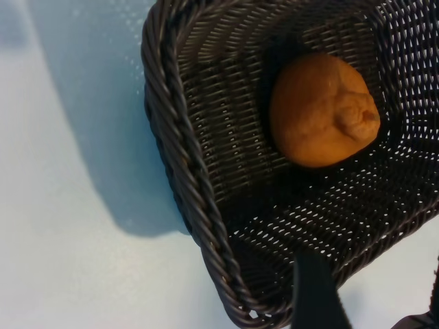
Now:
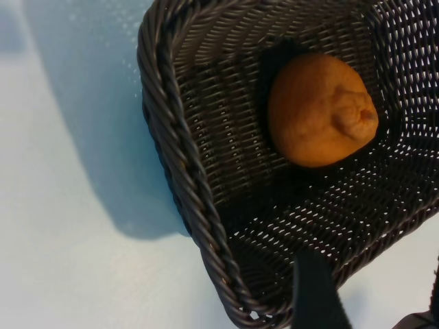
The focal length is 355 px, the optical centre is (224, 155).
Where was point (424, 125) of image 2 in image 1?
[425, 128]
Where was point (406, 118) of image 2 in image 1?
[407, 120]
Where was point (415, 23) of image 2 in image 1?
[418, 25]
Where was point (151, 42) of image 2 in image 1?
[156, 39]
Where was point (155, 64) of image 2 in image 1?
[159, 61]
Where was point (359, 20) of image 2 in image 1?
[362, 21]
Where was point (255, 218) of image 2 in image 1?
[255, 218]
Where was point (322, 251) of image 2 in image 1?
[322, 252]
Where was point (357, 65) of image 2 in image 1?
[359, 66]
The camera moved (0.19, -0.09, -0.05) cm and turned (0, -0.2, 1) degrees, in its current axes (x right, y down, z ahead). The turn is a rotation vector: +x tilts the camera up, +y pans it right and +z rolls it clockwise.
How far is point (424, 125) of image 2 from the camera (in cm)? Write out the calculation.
In image 1: (425, 128)
Lens distortion: small
Corrected for the turn = (425, 128) rotated by (0, 0.2, -1) degrees = (426, 124)
Disparity in x = 426 - 424 = 2 px, too small to triangulate
Estimated depth ≈ 33.0 cm
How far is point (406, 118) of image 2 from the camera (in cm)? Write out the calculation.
In image 1: (407, 120)
Lens distortion: small
Corrected for the turn = (407, 120) rotated by (0, 0.2, -1) degrees = (408, 117)
Disparity in x = 408 - 406 = 2 px, too small to triangulate
Estimated depth ≈ 33.8 cm
